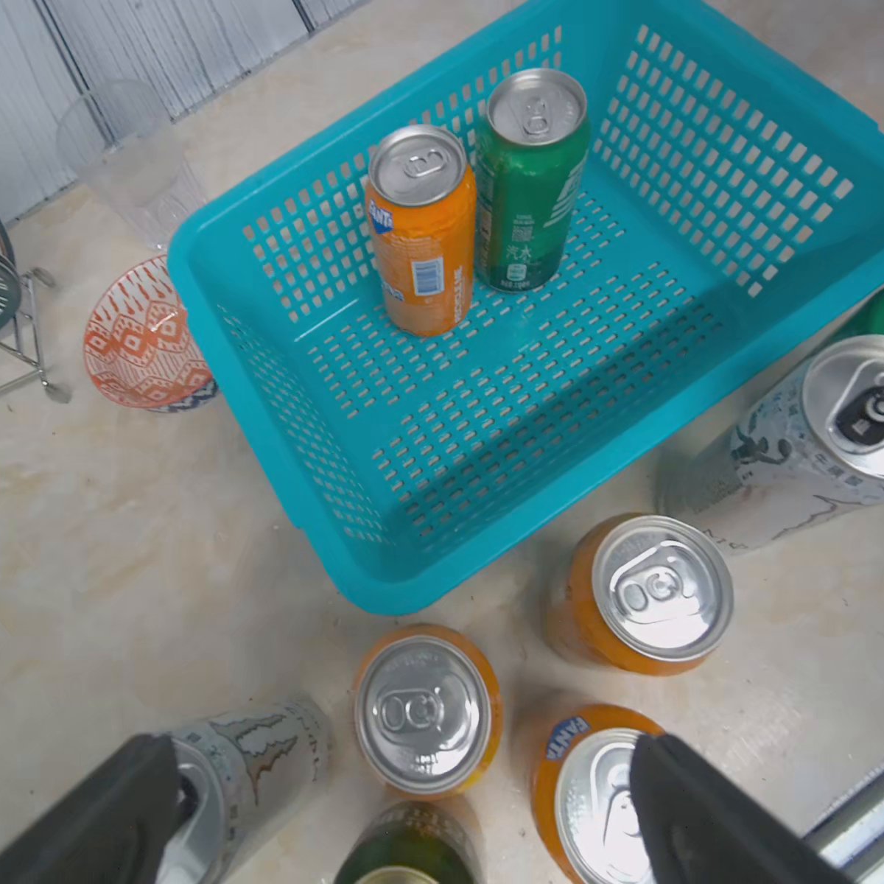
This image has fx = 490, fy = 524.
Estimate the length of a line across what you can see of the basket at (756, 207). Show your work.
Actual span: about 35.0 cm
Edges: (253, 449), (800, 70)
Span in the image = sqrt((800 - 253)^2 + (449 - 70)^2) = 665 px
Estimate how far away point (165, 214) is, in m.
0.408
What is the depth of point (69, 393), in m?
0.400
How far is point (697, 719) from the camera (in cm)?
27.8
